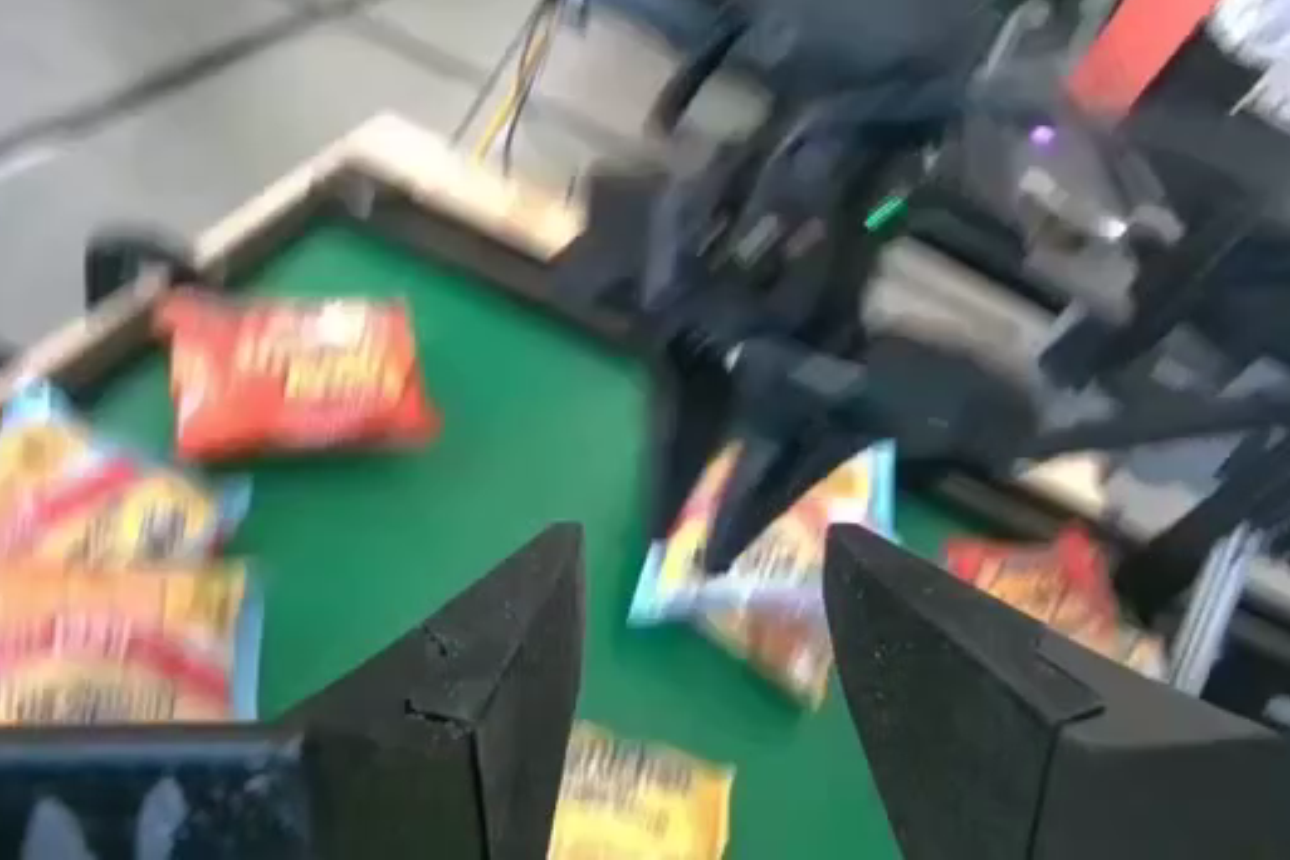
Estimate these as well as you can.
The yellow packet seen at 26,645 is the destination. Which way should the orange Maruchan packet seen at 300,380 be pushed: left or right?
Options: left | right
left
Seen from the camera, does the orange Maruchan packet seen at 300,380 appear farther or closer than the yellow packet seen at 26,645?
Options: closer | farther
farther
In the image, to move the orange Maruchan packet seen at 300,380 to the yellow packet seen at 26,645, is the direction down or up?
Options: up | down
down
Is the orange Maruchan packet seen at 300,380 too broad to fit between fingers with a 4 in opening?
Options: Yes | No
Yes
